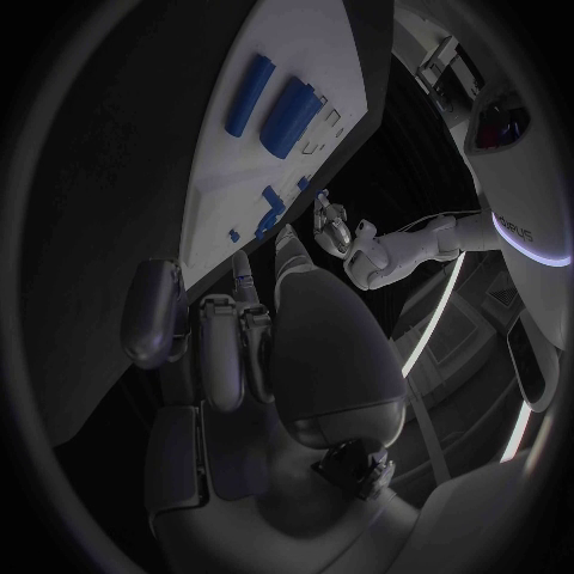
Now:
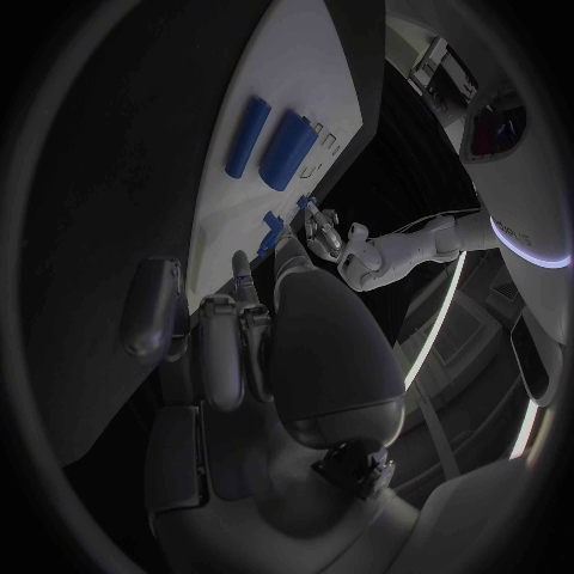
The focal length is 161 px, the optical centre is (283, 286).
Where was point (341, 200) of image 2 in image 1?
[344, 190]
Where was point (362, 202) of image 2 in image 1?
[364, 195]
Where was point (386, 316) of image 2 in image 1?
[382, 311]
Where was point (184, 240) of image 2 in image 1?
[179, 204]
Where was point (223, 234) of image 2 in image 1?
[219, 200]
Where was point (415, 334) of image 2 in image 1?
[410, 331]
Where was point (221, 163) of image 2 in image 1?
[221, 120]
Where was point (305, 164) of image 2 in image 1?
[308, 138]
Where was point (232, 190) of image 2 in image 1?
[231, 154]
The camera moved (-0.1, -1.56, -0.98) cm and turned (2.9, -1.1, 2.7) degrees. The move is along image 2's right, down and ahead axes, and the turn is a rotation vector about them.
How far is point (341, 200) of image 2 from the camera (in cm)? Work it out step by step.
Same point in image 1: (344, 190)
Lens distortion: too large to triangulate
Estimated depth ≈ 102.3 cm
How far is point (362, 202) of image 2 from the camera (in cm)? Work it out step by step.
Same point in image 1: (364, 195)
Lens distortion: too large to triangulate
Estimated depth ≈ 101.7 cm
